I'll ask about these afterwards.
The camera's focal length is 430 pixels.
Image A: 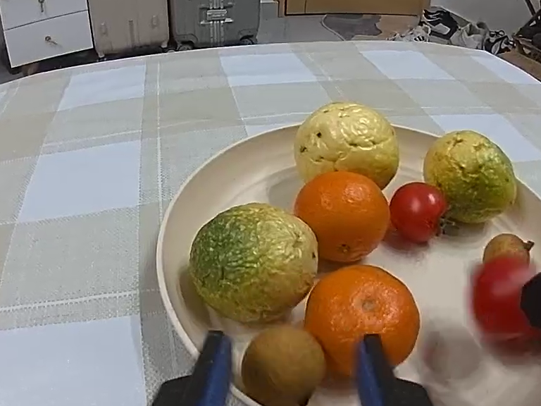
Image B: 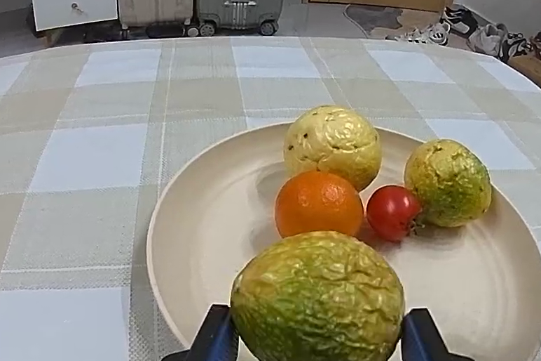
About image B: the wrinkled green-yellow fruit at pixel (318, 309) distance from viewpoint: 0.10m.
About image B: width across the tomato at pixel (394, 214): 0.03m.
